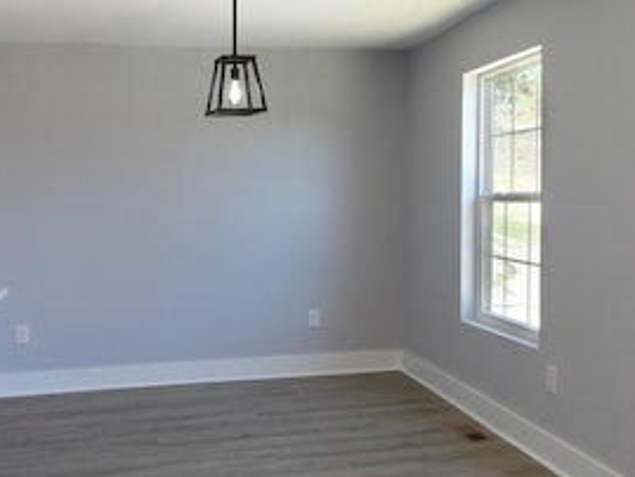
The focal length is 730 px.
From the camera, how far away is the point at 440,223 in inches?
191

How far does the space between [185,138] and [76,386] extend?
1813mm

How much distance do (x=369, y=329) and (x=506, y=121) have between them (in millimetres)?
1852

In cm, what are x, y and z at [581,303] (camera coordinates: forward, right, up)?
(331, 115, -29)

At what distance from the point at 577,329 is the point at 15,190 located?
345 centimetres

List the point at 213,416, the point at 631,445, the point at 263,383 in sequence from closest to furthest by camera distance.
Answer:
the point at 631,445, the point at 213,416, the point at 263,383

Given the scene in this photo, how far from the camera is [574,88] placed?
3.36 meters

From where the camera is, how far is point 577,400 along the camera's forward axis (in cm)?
334

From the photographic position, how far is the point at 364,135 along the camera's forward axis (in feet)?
17.3

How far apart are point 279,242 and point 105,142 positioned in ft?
4.46

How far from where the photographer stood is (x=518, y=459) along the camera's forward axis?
362cm

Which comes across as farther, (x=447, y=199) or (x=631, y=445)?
(x=447, y=199)

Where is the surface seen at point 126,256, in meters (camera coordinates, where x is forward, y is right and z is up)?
(4.87, -1.30, -0.12)

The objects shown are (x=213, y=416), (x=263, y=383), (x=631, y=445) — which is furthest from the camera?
(x=263, y=383)

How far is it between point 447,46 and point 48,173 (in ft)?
8.78

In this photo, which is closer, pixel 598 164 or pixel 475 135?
pixel 598 164

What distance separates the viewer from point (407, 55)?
17.4 ft

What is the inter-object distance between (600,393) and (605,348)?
7.7 inches

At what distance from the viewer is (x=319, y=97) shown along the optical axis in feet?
17.0

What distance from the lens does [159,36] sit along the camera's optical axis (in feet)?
15.1

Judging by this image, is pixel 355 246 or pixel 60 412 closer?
pixel 60 412

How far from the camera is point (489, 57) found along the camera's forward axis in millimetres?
4134

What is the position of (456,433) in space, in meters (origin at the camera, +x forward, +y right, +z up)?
(3.99, 0.74, -1.05)
